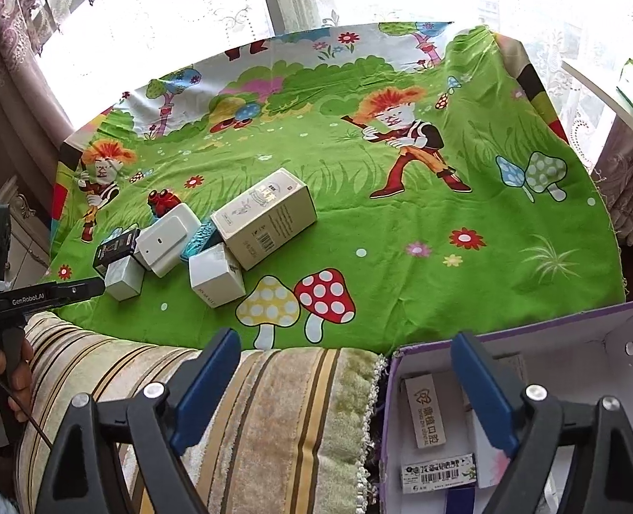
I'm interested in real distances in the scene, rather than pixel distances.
**Question:** What's the spatial distance between point x=477, y=252 and point x=336, y=221? A rough figure will do. Don't use digits.
**Answer:** fifteen centimetres

**Question:** Identify whichever of point x=477, y=252 and point x=336, y=221 lies farther from the camera.
**Answer:** point x=336, y=221

**Question:** Estimate depth: point x=247, y=338. A rough figure will do. Don't use digits.
**Answer:** twenty-six centimetres

**Question:** If you measured from the camera, would point x=376, y=455 or point x=291, y=181 be closer?
**Answer:** point x=376, y=455

**Question:** I want to know how far point x=158, y=100 is from the camera. A rough figure will do. Don't use digits.
**Answer:** fifty-eight centimetres

**Question:** distance camera point x=136, y=183
A rough figure will do. Don't use digits.
**Answer:** forty-nine centimetres

